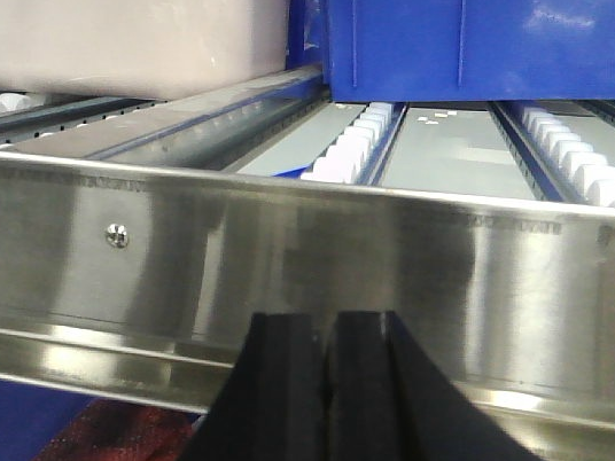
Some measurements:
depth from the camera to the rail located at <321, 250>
18.5 cm from the camera.
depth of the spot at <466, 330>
18.1 cm from the camera.
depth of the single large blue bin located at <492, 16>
50.0 cm from the camera.
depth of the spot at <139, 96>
49.6 cm from the camera.
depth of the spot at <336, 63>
54.7 cm from the camera.
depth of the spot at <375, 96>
55.1 cm from the camera.
